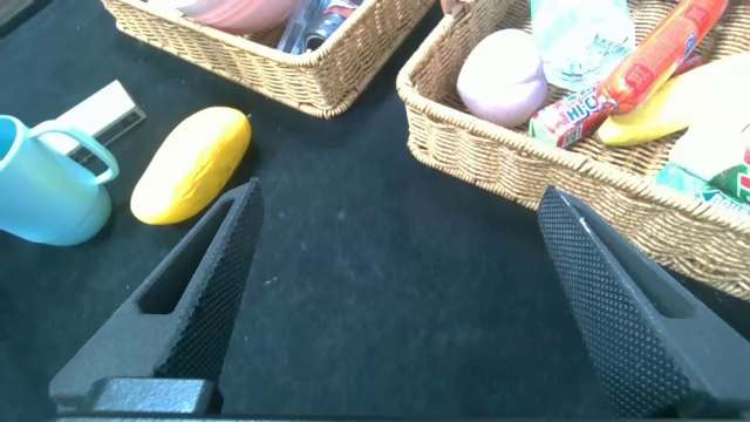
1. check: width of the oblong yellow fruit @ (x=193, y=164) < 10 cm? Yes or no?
Yes.
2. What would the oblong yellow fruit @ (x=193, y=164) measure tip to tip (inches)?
I'd say 4.5 in.
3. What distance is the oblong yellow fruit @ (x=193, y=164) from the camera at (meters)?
That's 0.302 m.
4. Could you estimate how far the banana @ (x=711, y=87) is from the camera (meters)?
The camera is 0.241 m from the banana @ (x=711, y=87).
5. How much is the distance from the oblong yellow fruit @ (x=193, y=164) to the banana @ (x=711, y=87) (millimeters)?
It comes to 367 mm.
